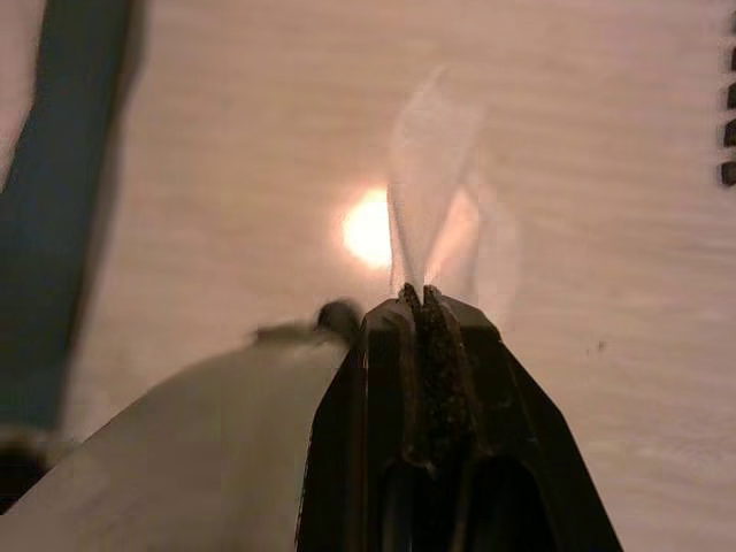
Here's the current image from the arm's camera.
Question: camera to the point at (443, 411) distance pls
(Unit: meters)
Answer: 0.066

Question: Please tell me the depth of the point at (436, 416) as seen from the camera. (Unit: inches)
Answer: 2.6

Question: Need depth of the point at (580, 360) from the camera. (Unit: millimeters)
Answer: 629

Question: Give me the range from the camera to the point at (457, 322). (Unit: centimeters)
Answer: 8.0

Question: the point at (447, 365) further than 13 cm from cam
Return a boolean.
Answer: false

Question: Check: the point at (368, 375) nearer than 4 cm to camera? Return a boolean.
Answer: false

